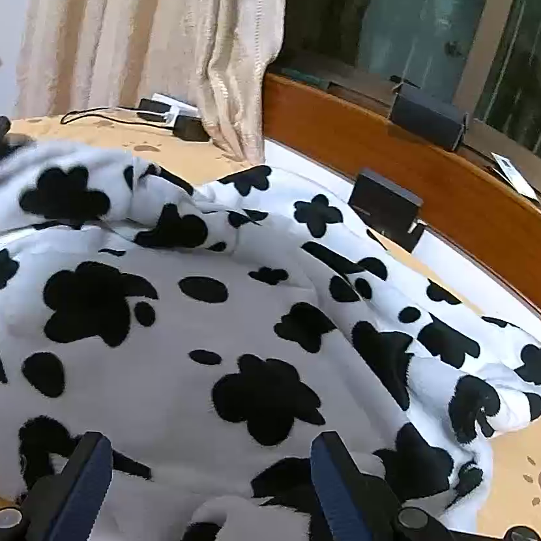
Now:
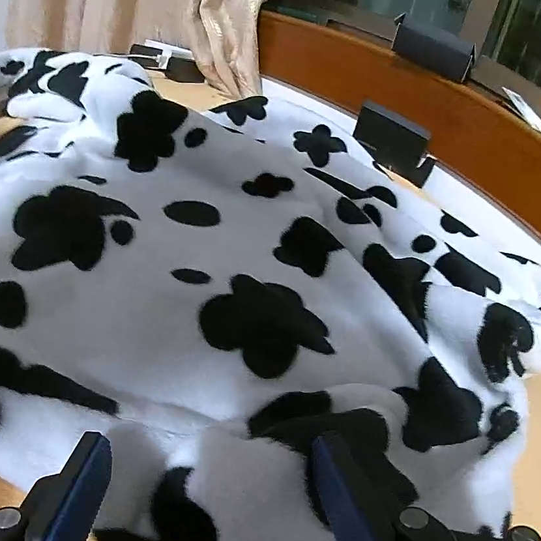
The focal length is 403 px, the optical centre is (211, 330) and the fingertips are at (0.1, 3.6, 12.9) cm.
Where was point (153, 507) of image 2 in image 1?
out of view
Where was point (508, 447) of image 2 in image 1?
[470, 501]
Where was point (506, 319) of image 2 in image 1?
[473, 390]
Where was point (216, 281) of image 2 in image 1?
[226, 362]
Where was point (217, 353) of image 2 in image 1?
[227, 424]
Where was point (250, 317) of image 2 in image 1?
[254, 392]
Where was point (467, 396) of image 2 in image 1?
[439, 455]
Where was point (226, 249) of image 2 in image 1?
[234, 325]
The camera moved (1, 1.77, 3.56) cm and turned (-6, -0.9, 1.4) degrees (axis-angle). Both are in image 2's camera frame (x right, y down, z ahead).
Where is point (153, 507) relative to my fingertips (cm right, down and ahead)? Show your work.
Match in image 1: out of view, so can't triangulate
Depth ≈ 11.9 cm
Right of the camera ≈ -1.8 cm
Down from the camera ≈ 5.7 cm
Offset = (right, down, depth) − fingertips = (-1.8, 5.7, 11.9) − (0.1, 3.6, 12.9) = (-1.9, 2.1, -1.0) cm
Is that point where the fingertips would close? maybe
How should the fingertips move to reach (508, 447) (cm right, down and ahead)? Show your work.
Match in image 1: (470, 501)
Lens distortion: too large to triangulate
Depth ≈ 13.9 cm
Right of the camera ≈ 13.4 cm
Down from the camera ≈ 5.3 cm
Offset = (right, down, depth) − fingertips = (13.4, 5.3, 13.9) − (0.1, 3.6, 12.9) = (13.3, 1.7, 1.0) cm
Is that point where the fingertips would close? no
